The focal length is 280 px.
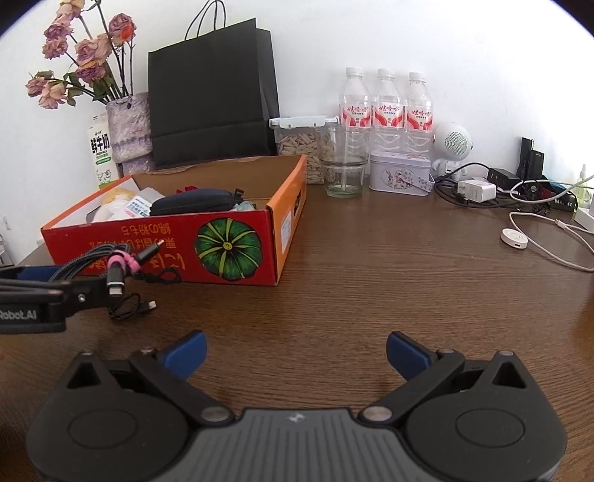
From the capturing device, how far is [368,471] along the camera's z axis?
0.038 meters

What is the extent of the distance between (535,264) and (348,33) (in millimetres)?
526

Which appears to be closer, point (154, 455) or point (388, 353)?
point (154, 455)

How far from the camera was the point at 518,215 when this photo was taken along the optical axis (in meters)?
0.356

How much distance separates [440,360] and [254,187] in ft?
1.274

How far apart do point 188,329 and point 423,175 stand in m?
0.412

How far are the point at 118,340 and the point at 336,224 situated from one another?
0.271 metres

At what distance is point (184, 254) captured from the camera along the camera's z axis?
0.225 metres

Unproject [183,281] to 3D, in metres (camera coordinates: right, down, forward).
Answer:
(-0.109, 0.013, 0.247)

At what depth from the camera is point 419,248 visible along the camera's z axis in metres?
0.278

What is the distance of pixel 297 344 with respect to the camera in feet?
0.597

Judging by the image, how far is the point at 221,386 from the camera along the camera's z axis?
0.154 m

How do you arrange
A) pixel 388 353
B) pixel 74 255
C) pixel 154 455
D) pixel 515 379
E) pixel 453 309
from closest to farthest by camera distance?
pixel 154 455 < pixel 515 379 < pixel 388 353 < pixel 453 309 < pixel 74 255

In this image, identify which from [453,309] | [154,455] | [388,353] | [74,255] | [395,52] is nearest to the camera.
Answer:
[154,455]

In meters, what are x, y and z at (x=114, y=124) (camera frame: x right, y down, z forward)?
(-0.398, -0.311, 0.440)

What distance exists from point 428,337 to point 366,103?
1.445 feet

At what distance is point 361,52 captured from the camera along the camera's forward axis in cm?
41.7

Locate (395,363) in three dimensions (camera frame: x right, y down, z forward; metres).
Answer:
(0.045, 0.045, 0.118)

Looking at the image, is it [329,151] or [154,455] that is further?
[329,151]

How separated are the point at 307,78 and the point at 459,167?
1.173 ft

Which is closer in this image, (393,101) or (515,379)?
(515,379)

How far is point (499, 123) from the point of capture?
42.8 cm

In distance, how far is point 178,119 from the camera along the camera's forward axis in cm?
44.5
